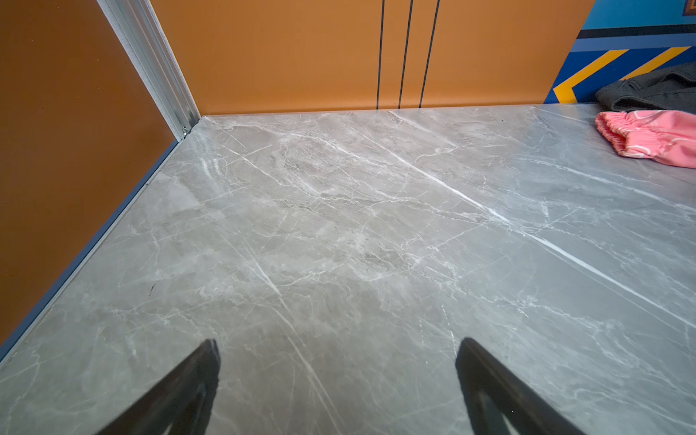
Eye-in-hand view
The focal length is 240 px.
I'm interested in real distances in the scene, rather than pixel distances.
**Question:** The spot at pixel (71, 130) and the spot at pixel (485, 322): distance?
**Answer:** 44.6 cm

**Question:** Determine whether the spot at pixel (463, 22) or the spot at pixel (71, 130) is closer to the camera.
**Answer:** The spot at pixel (71, 130)

**Question:** Is the spot at pixel (610, 357) further away from the camera than the spot at pixel (487, 119)?
**Answer:** No

**Question:** I want to know how far the spot at pixel (195, 321) is from the camera.
**Answer:** 18.2 cm

**Question:** The spot at pixel (131, 189) vs the spot at pixel (485, 322): is the first one nearer the camera?
**Answer:** No

